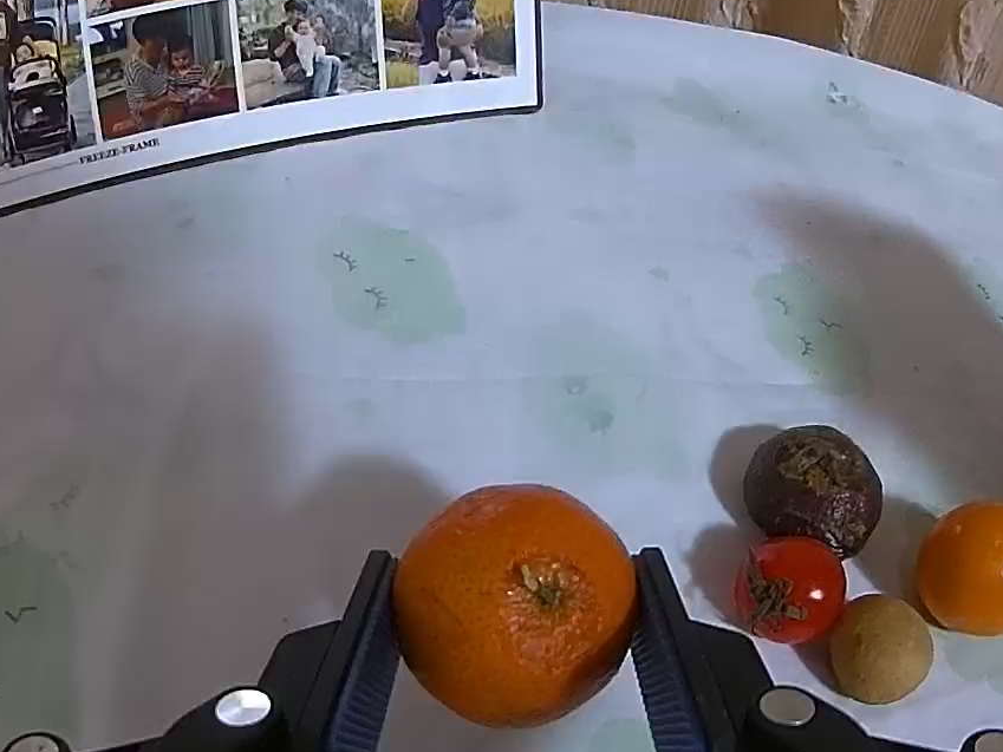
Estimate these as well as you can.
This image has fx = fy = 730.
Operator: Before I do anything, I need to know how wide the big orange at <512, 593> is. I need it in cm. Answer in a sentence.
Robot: Side to side, the width of the big orange at <512, 593> is about 3.7 cm.
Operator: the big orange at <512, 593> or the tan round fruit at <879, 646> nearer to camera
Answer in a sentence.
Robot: Between the tan round fruit at <879, 646> and the big orange at <512, 593>, the nearer to the camera turns out to be the big orange.
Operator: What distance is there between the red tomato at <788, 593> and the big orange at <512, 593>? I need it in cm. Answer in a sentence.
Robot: The actual distance between the red tomato at <788, 593> and the big orange at <512, 593> is close to 8.2 cm.
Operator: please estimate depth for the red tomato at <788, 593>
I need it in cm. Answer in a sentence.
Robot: From the viewpoint of this photo, the red tomato at <788, 593> is 15.0 cm away.
